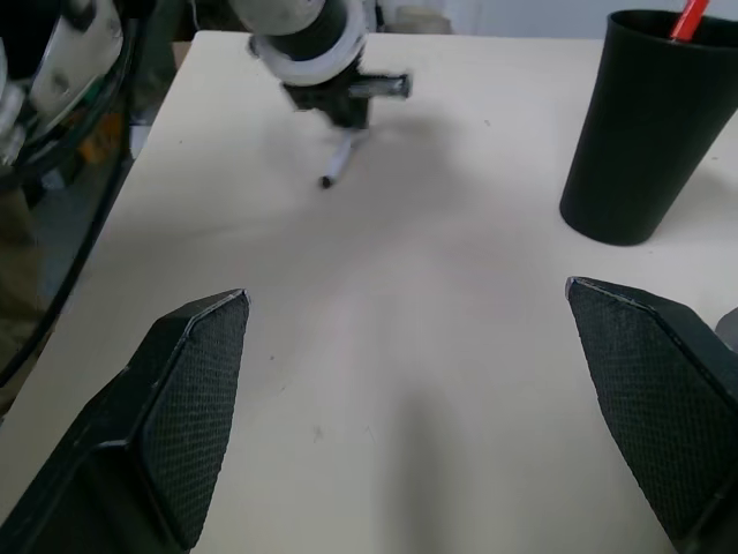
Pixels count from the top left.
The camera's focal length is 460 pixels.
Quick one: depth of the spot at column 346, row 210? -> ~28.4 centimeters
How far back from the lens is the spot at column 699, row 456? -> ~6.2 centimeters
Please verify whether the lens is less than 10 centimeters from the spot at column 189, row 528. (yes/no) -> yes
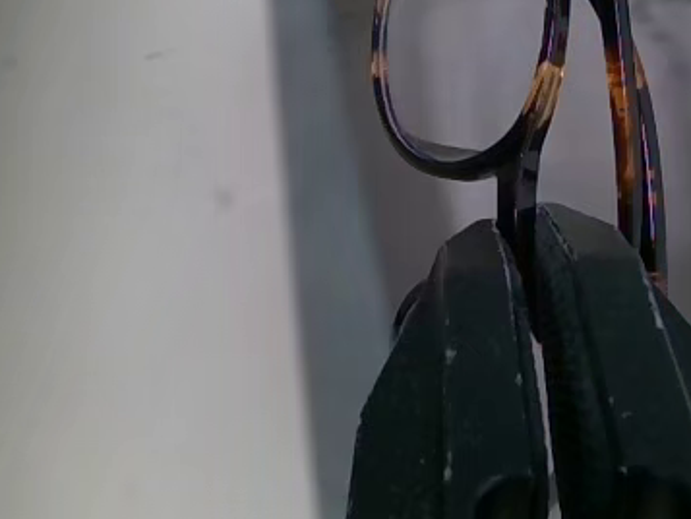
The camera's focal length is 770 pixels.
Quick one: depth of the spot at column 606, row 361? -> ~6.4 centimeters
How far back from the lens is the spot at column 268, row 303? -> ~16.0 centimeters
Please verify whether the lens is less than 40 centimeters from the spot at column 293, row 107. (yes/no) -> yes
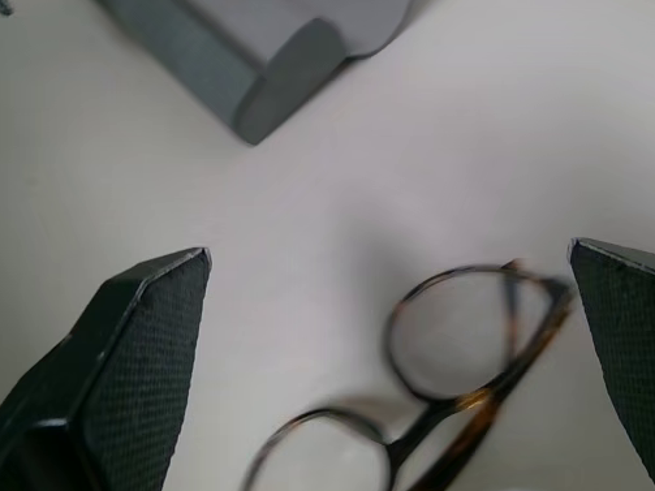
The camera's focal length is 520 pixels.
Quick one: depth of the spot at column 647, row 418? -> ~7.5 centimeters
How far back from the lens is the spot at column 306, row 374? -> ~16.8 centimeters
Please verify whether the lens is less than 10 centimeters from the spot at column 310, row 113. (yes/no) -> no
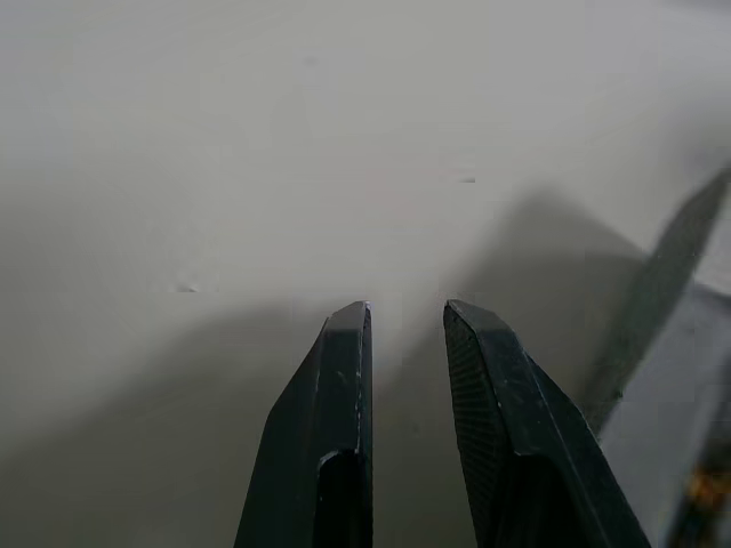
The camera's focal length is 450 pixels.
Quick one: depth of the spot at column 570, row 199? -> ~15.8 centimeters
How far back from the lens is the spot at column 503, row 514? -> ~6.3 centimeters
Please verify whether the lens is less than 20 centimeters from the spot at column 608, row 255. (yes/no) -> yes
